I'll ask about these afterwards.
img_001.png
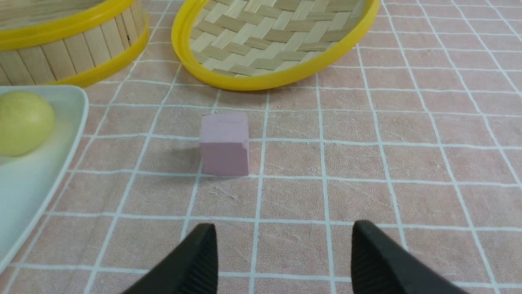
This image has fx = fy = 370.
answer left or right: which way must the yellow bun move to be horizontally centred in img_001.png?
right
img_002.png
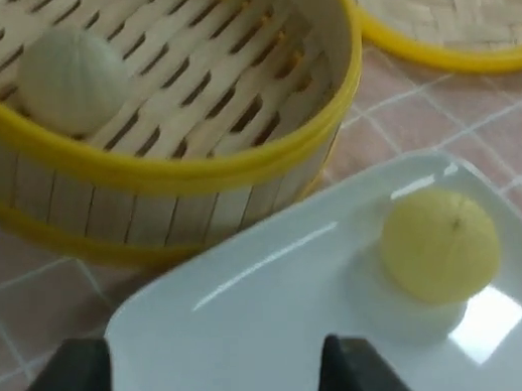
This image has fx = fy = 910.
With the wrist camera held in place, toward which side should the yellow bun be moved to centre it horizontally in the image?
left
